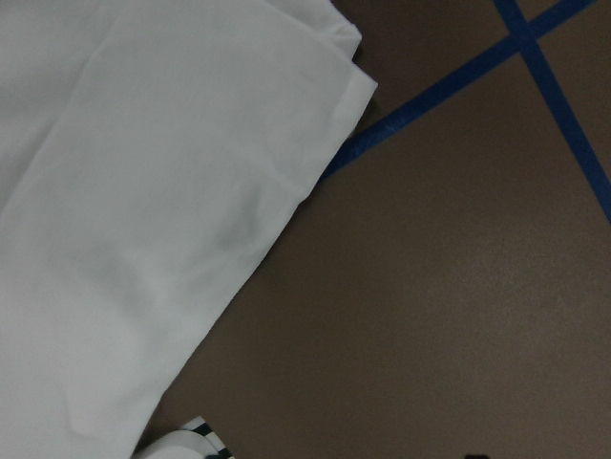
Looking through the camera, pixel [229, 119] is about 22.9 cm away.
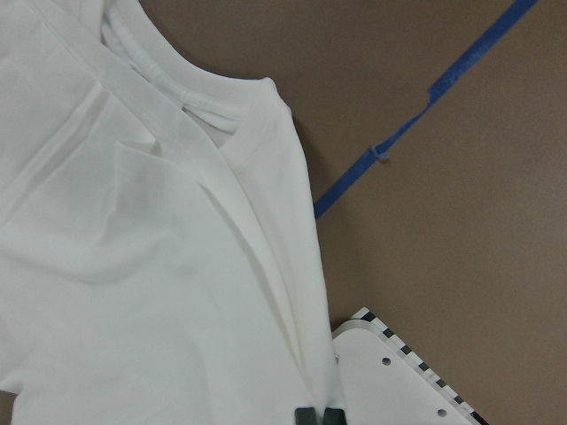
Looking through the camera, pixel [368, 201] is about 30.0 cm away.
